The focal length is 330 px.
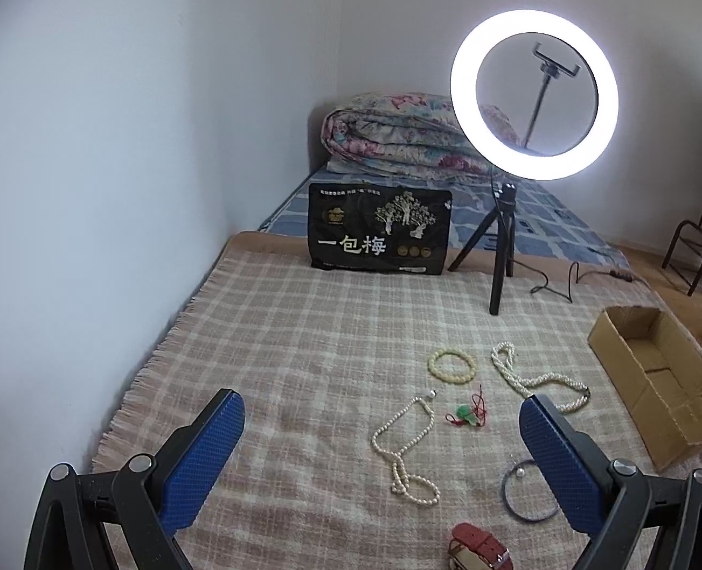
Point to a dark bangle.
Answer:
(526, 493)

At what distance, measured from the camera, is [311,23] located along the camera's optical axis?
0.840 metres

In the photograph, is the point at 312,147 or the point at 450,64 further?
the point at 450,64

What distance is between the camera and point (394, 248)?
0.542 meters

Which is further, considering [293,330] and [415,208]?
[415,208]

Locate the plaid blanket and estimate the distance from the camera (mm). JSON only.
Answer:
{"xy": [297, 337], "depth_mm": 418}

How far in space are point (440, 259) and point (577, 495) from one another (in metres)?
0.509

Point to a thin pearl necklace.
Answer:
[397,455]

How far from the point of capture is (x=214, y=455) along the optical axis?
0.085 m

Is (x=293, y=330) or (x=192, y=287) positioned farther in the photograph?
(x=192, y=287)

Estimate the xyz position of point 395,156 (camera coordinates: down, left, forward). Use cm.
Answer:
(-45.9, -15.3, 111.7)

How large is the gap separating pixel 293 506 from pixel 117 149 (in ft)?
1.338

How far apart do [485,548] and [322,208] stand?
0.496 metres

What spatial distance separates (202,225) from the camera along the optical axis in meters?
0.516

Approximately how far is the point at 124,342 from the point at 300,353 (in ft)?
0.752

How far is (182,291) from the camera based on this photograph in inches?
18.64

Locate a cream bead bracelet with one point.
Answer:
[451,365]

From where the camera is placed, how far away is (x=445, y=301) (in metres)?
0.499

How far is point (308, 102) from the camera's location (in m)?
1.028

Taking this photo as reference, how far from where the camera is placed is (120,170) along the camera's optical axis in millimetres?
299

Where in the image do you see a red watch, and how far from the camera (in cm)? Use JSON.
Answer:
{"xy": [480, 547], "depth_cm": 16.5}

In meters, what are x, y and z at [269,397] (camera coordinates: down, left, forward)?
(0.120, 0.089, 0.336)

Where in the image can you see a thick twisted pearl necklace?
[534,380]
